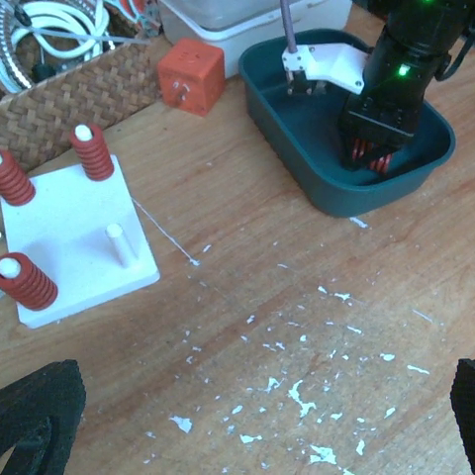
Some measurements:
left/right shift for the orange cube located at (190,69) (centimeters; count right as positive) ... -8.8
left/right shift for the teal bin located at (298,124) (centimeters; positive means right) ... 3.7
the teal bin located at (298,124) distance along gripper axis (centimeters) ... 42.1
side shift to align with the white base plate located at (57,228) (centimeters; use signs: + is right) ... -20.3
gripper advance needed to reach the orange cube located at (190,69) (centimeters) ... 40.4
wrist cam up-down from the gripper's centerline to the orange cube located at (190,69) (centimeters; use signs: + is up) ... 6.0
the white base plate located at (57,228) camera range (centimeters) ... 37.0
